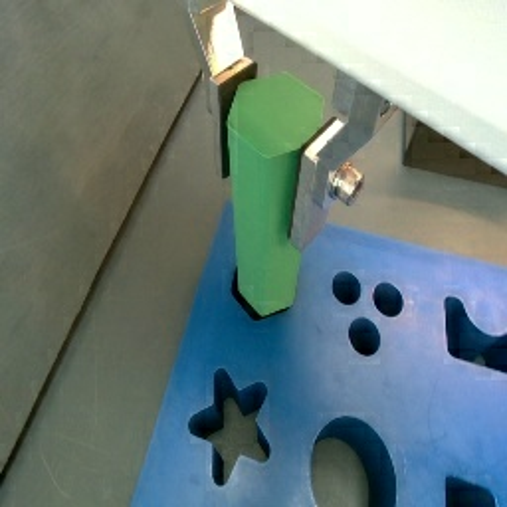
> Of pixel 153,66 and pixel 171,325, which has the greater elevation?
pixel 153,66
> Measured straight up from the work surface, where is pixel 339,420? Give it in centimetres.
4.4
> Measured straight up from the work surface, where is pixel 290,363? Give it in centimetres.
4.9
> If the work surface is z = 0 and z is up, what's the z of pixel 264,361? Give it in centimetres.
4.9
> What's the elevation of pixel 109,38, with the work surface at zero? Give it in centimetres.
8.9
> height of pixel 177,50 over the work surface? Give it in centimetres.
3.5
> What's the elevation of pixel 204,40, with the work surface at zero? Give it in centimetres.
16.5
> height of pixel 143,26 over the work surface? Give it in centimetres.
7.4
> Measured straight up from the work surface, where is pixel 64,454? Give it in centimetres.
0.0
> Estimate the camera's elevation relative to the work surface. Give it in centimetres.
23.3
